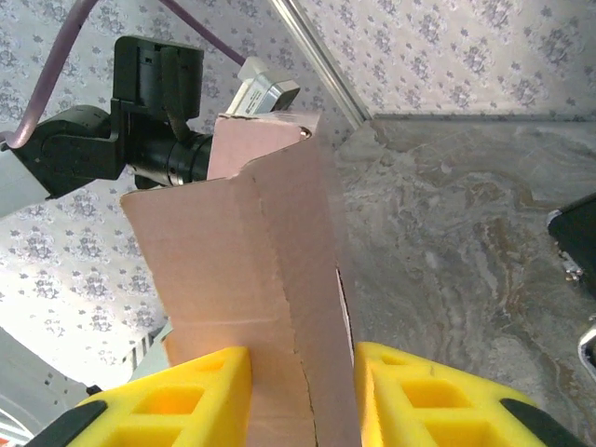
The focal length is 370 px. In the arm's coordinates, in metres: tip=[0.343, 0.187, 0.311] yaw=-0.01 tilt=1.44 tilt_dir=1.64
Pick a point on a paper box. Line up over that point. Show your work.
Paper box: pixel (243, 247)
Spot straight below the gripper: (303, 361)
Error right in the picture ≈ 0.011 m (as if seen from straight overhead; perspective puts the point's pixel left of the landing spot)
Error up in the picture ≈ -0.001 m
Picture right, in the arm's axes = (cos(yaw), sin(yaw)) = (cos(-0.01), sin(-0.01)) = (1.000, -0.010)
Picture up, in the arm's axes = (-sin(yaw), cos(yaw)) = (0.010, 1.000)
Move = error right × picture right + error up × picture up = 0.011 × (1.000, -0.010) + (-0.001) × (0.010, 1.000) = (0.011, -0.001) m
New position = tip + move = (0.343, 0.187) + (0.011, -0.001) = (0.354, 0.186) m
Length of the move = √(0.011² + (-0.001)²) = 0.011 m
Lined up to begin with (within 0.02 m)? 0.011 < 0.02, so yes
